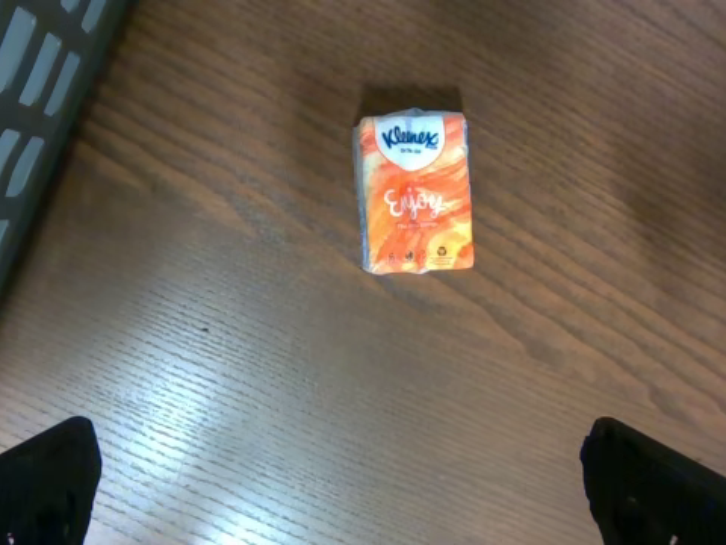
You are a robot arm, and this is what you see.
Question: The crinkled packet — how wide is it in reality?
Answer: around 5.4 centimeters

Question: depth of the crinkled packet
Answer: around 23.1 centimeters

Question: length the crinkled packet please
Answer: around 7.6 centimeters

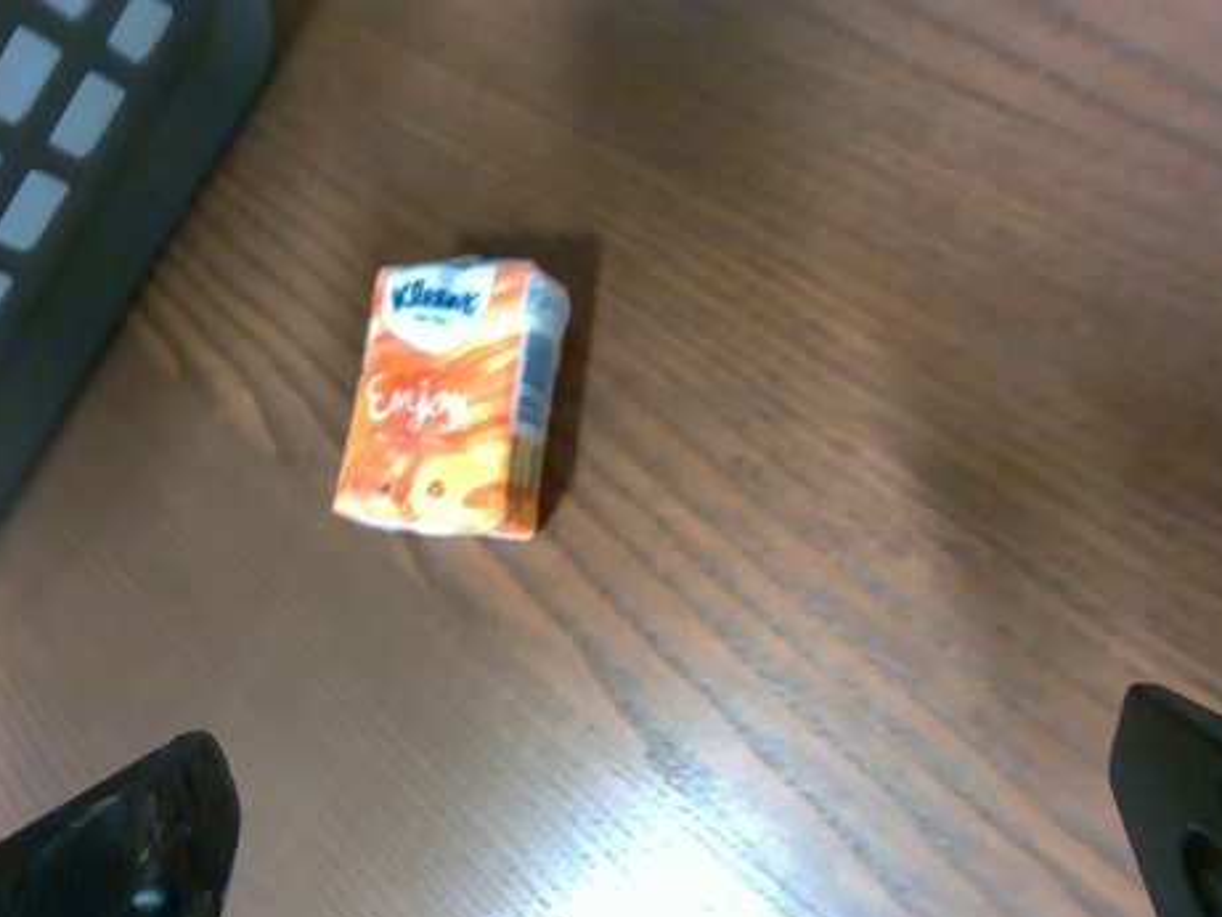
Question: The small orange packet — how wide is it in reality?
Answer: around 5.2 centimeters

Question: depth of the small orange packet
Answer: around 22.7 centimeters

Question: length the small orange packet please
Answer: around 7.6 centimeters

